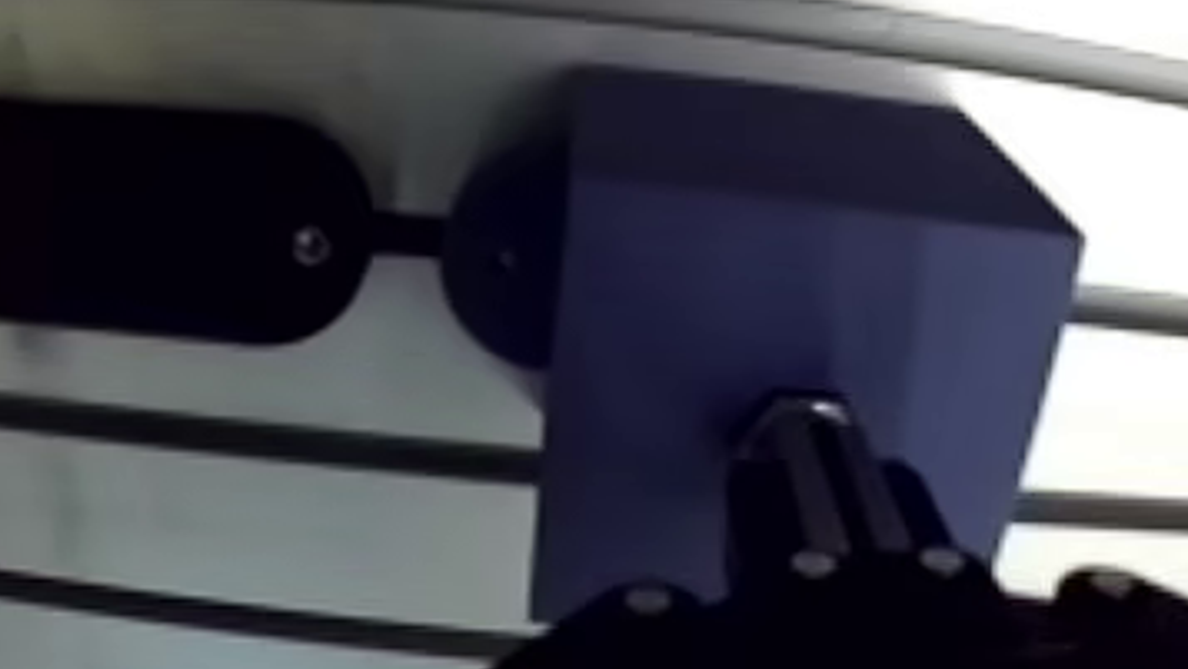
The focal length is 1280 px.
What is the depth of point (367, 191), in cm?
24.2
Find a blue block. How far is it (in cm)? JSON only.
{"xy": [803, 281], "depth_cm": 17.6}
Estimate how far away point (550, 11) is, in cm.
23.3
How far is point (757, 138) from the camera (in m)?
0.197
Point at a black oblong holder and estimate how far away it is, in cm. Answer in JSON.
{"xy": [121, 218], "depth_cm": 23.3}
